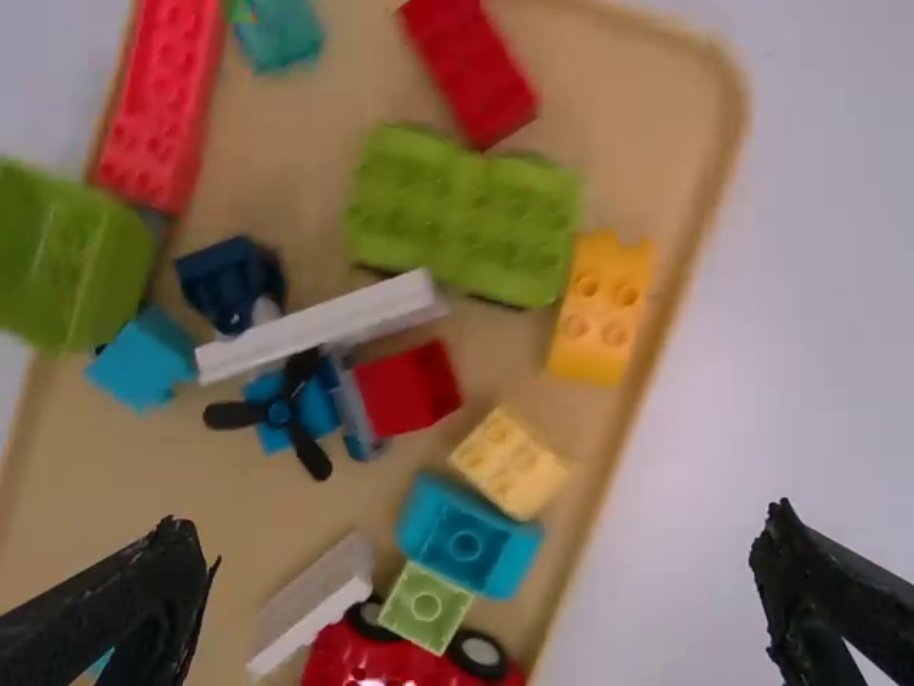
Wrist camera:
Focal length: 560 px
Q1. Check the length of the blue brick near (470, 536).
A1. Around 61 millimeters.

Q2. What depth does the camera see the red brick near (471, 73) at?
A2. Around 229 millimeters.

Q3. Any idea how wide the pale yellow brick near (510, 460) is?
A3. Around 34 millimeters.

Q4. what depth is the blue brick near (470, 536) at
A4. Around 242 millimeters.

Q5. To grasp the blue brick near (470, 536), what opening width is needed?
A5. Around 37 millimeters.

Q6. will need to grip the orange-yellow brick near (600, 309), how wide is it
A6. Around 33 millimeters.

